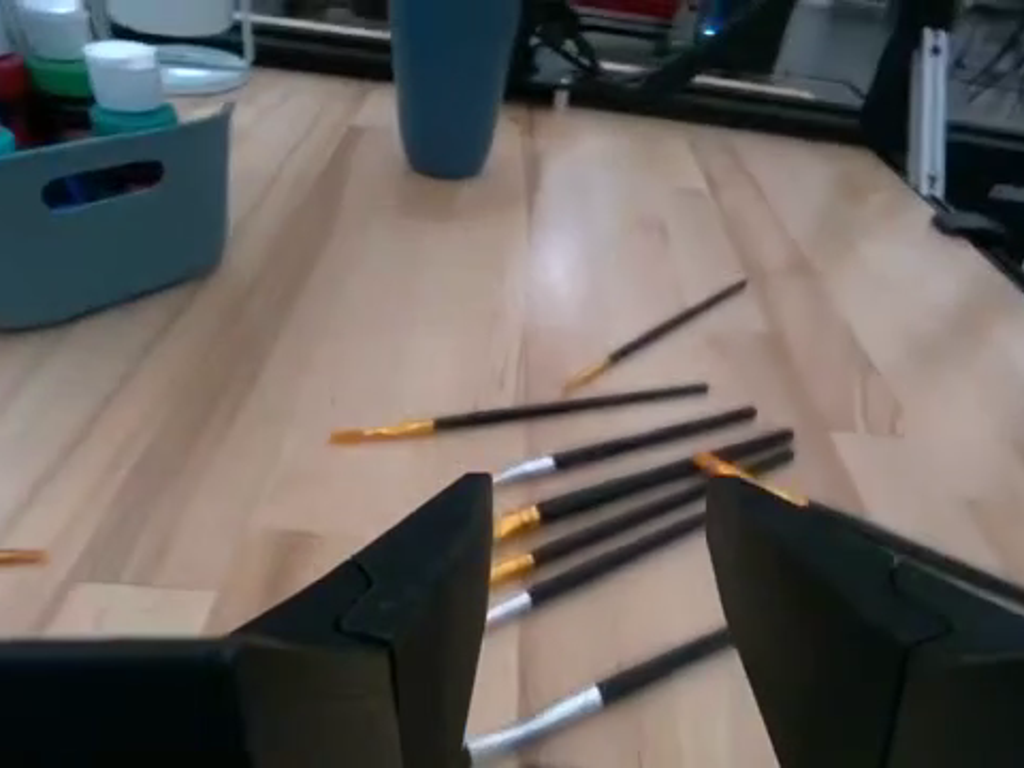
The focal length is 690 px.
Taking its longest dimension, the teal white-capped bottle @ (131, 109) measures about 3.9 centimeters.
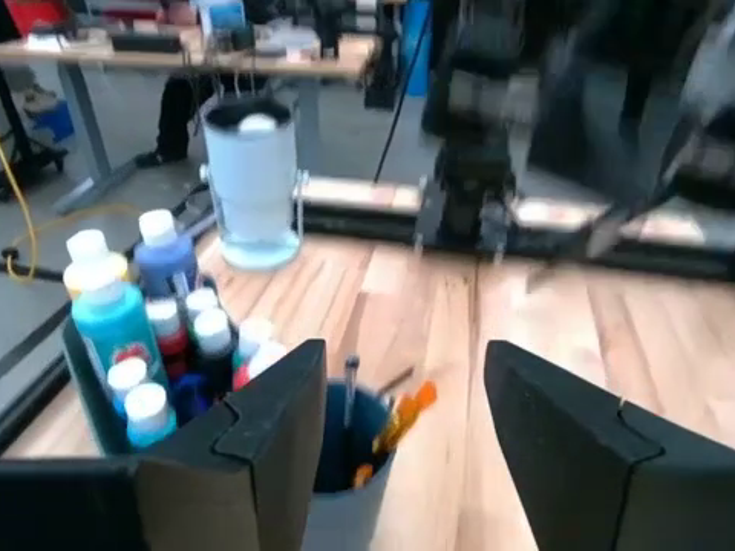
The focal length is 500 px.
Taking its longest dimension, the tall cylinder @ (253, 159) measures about 21.1 centimeters.
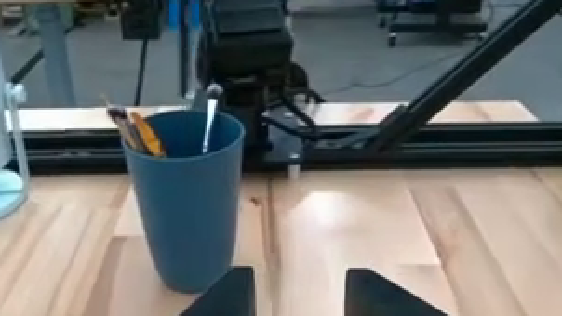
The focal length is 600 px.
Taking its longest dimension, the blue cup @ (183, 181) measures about 13.6 centimeters.
